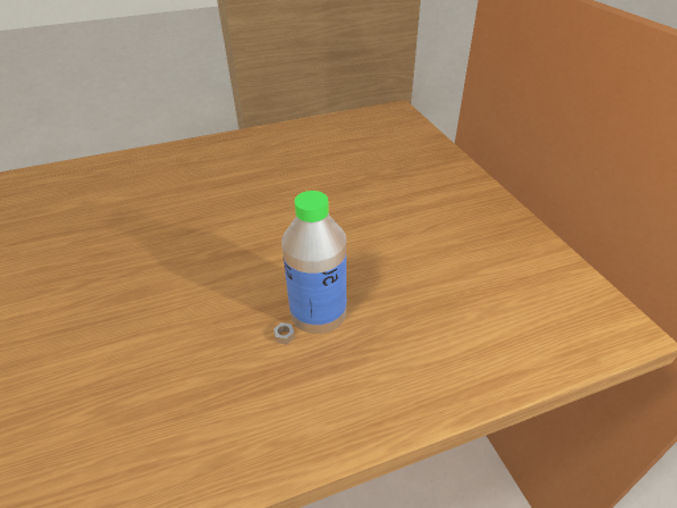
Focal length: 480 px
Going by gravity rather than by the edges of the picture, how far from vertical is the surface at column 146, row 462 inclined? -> about 90°
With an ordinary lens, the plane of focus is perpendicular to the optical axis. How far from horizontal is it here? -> about 48°
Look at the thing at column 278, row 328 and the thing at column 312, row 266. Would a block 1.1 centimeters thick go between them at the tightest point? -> no
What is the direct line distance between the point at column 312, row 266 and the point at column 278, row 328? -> about 9.6 centimeters
